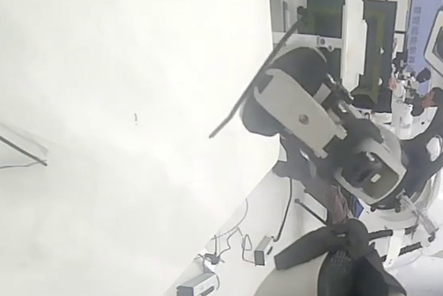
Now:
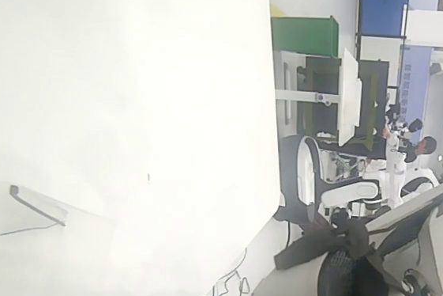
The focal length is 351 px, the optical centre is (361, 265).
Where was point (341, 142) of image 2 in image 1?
[344, 92]
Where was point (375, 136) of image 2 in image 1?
[380, 87]
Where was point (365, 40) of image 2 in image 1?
out of view
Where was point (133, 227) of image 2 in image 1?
[122, 172]
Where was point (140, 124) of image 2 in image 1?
[122, 57]
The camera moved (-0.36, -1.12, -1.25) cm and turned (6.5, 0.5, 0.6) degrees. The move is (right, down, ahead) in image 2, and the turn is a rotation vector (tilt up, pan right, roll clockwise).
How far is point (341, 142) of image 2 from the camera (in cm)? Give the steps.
Same point in image 1: (344, 92)
Lens distortion: small
Corrected for the turn = (344, 92) rotated by (-6.5, -0.5, -0.6) degrees = (340, 139)
Parallax in y = 139 - 142 = -3 px, too small to triangulate
Depth by eye ≈ 264.8 cm
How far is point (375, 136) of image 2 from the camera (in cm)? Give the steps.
Same point in image 1: (380, 87)
Lens distortion: small
Corrected for the turn = (380, 87) rotated by (-6.5, -0.5, -0.6) degrees = (375, 134)
Parallax in y = 134 - 136 = -2 px, too small to triangulate
Depth by eye ≈ 331.7 cm
